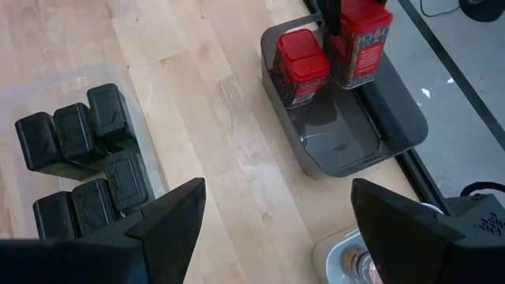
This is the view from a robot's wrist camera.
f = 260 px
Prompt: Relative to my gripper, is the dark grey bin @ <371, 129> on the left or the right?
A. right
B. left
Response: A

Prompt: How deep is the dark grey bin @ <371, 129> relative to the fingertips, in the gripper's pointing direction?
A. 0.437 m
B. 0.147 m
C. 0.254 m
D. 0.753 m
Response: C

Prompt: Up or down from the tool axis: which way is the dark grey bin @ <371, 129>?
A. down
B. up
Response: A

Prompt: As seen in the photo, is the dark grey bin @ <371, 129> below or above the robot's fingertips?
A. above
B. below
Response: A

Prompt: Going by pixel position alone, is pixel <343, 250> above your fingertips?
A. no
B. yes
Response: A

